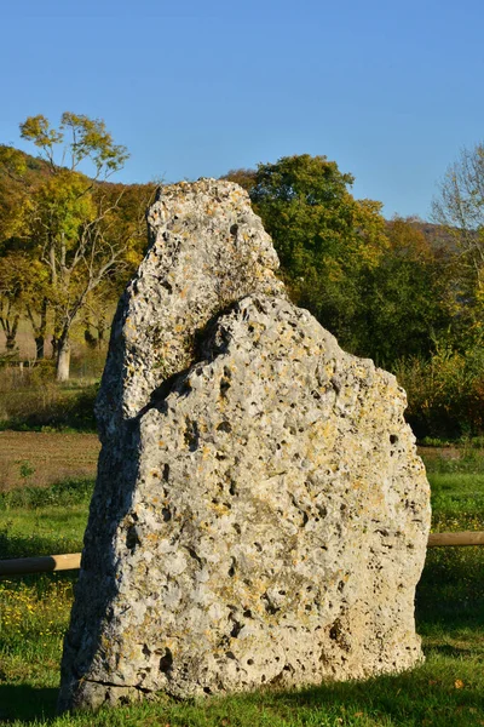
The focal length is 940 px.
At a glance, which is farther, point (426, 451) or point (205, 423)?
point (426, 451)

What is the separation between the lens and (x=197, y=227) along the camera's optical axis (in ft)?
19.7

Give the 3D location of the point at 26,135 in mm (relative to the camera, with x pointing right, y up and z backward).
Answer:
(-11505, 12150, -49906)

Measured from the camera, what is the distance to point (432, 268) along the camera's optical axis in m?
36.8

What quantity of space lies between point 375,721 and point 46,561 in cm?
351

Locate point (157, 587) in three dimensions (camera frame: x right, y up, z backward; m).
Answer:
(-0.46, -1.22, -5.12)

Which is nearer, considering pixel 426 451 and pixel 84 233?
pixel 426 451

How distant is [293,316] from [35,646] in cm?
391

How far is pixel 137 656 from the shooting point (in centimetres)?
509

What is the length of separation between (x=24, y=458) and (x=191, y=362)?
1823 centimetres

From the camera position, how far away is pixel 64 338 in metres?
48.7

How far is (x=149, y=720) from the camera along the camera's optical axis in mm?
4824

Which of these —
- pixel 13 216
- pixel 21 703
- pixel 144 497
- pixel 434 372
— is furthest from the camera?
pixel 13 216

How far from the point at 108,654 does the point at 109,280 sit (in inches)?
1943

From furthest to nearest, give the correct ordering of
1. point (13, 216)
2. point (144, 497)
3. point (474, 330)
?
point (13, 216) → point (474, 330) → point (144, 497)

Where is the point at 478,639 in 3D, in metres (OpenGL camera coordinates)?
(1.98, -2.31, -7.86)

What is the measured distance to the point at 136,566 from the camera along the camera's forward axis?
508 cm

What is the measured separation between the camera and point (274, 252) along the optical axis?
6.16 m

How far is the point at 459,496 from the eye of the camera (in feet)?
50.0

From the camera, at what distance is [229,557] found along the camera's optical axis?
5.28 meters

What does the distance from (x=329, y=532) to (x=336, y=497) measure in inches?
8.5

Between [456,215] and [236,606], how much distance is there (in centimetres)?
4718

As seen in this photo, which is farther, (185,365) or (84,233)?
(84,233)
